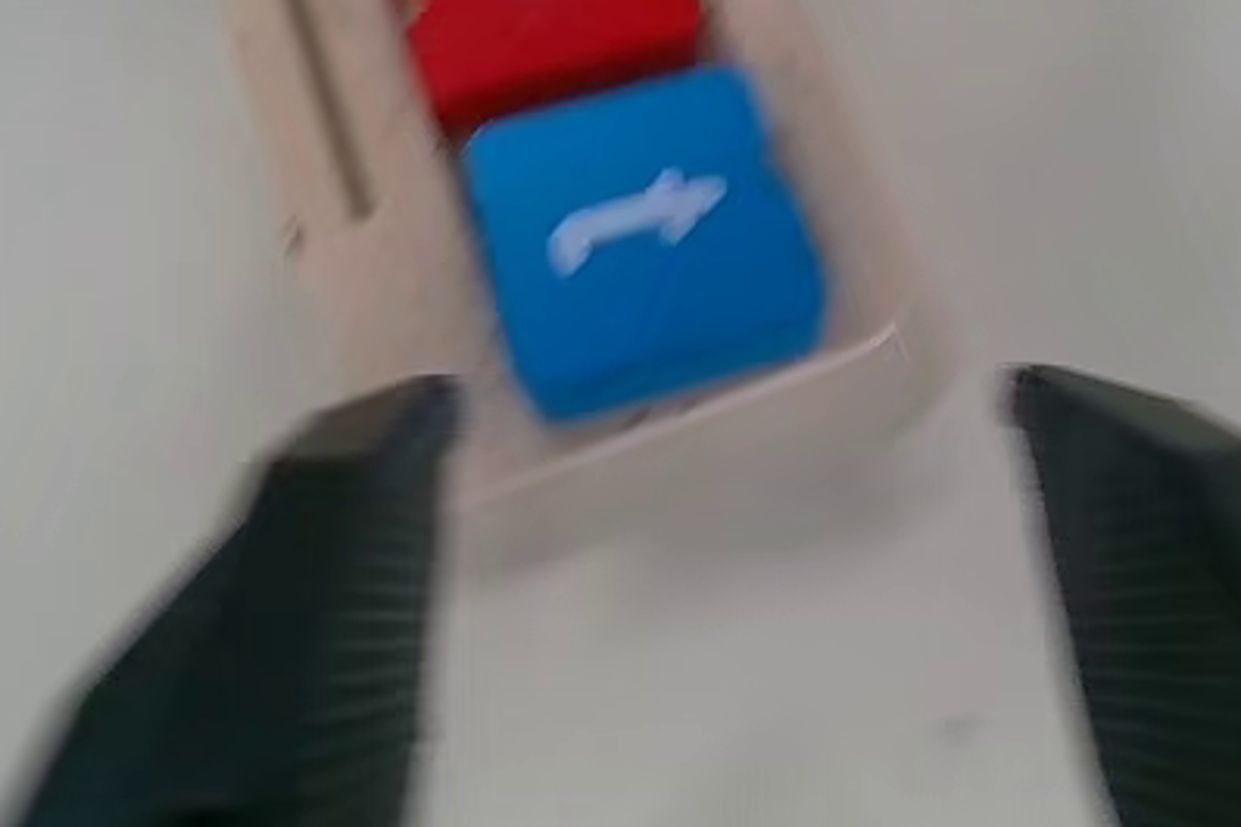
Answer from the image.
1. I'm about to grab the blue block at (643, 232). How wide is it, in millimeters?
Roughly 29 millimeters.
